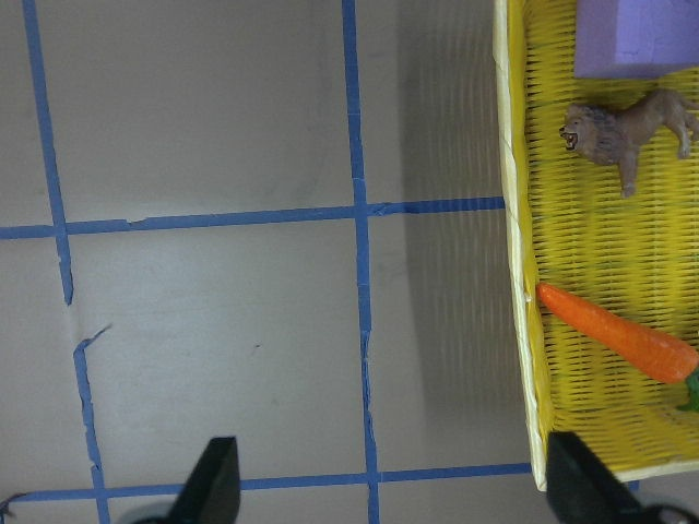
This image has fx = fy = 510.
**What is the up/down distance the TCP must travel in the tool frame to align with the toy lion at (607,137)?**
Just 0.127 m up.

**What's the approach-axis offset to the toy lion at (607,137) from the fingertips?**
Around 0.218 m forward.

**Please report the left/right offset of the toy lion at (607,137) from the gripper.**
0.170 m to the right, more or less.

